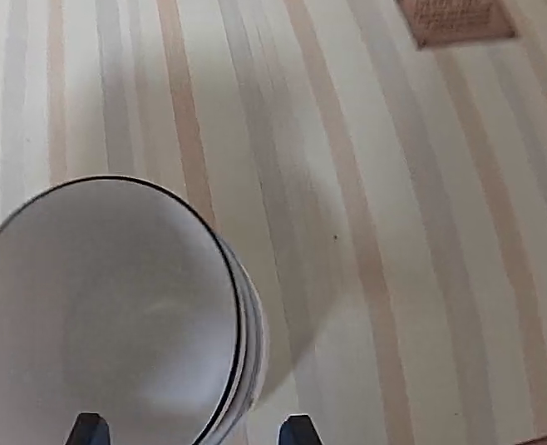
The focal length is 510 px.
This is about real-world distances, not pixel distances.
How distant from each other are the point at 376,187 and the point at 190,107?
4.32 inches

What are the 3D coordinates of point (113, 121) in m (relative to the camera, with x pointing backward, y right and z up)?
(-0.283, -0.090, 0.060)

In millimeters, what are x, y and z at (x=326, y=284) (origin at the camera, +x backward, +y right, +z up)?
(-243, 25, -29)

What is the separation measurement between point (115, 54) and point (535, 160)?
25.1 centimetres

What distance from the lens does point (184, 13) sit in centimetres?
30.1

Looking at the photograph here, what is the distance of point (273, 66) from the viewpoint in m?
0.281

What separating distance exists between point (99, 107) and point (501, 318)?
247 mm

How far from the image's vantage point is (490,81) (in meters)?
0.266

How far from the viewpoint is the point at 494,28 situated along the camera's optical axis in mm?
276

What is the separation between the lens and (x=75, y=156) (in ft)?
0.917

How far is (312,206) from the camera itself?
0.836 feet

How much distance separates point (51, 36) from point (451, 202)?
0.887 ft

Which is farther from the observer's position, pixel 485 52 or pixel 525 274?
pixel 485 52

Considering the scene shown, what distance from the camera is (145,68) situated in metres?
0.292

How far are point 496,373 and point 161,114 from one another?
0.725 ft

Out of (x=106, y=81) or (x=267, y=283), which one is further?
(x=106, y=81)

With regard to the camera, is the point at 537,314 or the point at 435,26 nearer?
the point at 537,314

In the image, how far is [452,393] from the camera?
22.1cm

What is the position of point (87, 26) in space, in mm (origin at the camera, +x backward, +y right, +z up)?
(-309, -117, 134)

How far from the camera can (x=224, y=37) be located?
0.291 m

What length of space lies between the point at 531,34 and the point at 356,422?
0.809 ft
